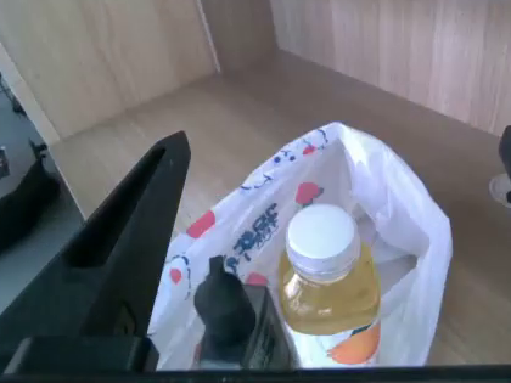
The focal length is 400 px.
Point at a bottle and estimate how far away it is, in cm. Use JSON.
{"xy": [330, 281], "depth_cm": 20.0}
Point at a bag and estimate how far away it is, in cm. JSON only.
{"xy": [335, 168], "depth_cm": 39.1}
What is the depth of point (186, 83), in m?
0.776
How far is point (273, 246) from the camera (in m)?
0.374
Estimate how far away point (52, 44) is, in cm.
63.7
